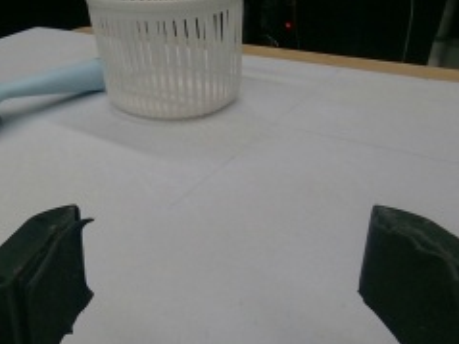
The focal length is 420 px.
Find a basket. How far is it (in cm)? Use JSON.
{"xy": [166, 33], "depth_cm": 30.2}
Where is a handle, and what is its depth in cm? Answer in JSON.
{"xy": [77, 77], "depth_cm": 39.8}
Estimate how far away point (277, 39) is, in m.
1.84
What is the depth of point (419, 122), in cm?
31.8
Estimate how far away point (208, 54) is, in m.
0.32
